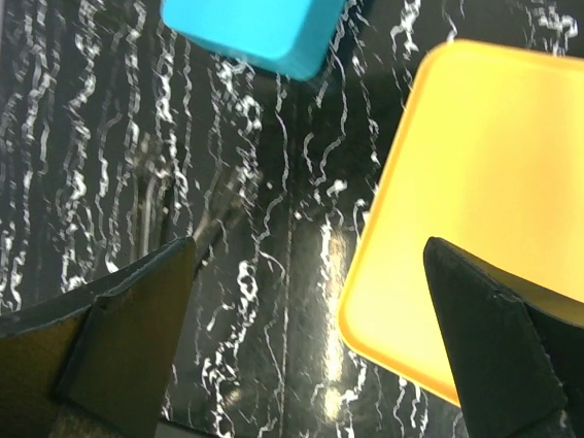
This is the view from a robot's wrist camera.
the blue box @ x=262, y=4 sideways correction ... Left: 1.9 inches.
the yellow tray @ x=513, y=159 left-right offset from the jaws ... Right: 7.0 inches.
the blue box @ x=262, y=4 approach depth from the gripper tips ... 12.4 inches.
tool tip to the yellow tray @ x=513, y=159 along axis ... 6.6 inches.
